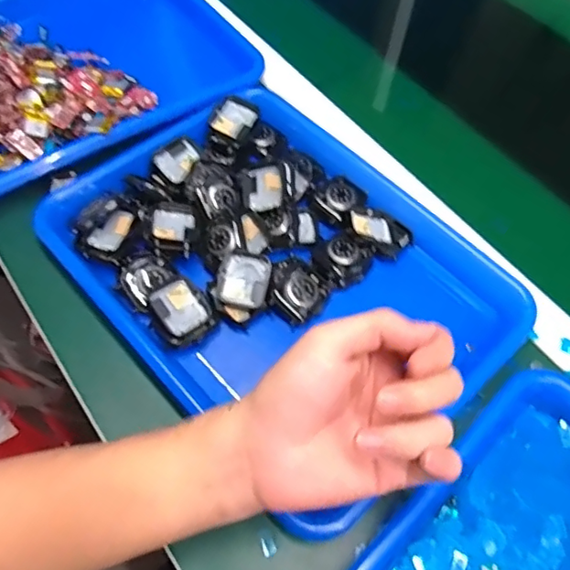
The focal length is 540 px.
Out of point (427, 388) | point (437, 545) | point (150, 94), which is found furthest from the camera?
point (150, 94)

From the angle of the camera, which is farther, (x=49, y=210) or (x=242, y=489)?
(x=49, y=210)

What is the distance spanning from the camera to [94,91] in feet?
1.591

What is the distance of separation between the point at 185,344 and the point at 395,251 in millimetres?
183

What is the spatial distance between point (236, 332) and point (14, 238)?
0.671 ft

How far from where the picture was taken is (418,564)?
334 mm

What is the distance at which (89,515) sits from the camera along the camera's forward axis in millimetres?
281

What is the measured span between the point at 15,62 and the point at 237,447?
0.393 meters

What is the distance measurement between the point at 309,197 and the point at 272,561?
0.920ft

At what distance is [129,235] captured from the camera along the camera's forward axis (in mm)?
428

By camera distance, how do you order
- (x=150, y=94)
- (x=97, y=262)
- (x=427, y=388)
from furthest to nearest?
(x=150, y=94) > (x=97, y=262) > (x=427, y=388)

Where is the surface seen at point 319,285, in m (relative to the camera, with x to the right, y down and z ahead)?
(0.027, 0.000, 0.417)

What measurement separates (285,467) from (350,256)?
0.199m

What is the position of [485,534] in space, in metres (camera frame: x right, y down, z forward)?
(0.126, 0.157, 0.342)

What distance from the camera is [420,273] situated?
17.73 inches

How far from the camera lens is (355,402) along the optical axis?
0.290 m

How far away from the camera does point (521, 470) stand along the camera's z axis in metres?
0.364

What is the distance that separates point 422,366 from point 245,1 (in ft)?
2.333

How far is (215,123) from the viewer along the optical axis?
0.489 m

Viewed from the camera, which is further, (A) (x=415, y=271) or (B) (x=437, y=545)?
(A) (x=415, y=271)

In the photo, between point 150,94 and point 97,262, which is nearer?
point 97,262

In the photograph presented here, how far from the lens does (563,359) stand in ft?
1.365

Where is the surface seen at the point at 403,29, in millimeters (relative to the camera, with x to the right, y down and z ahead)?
(204, -440, 938)
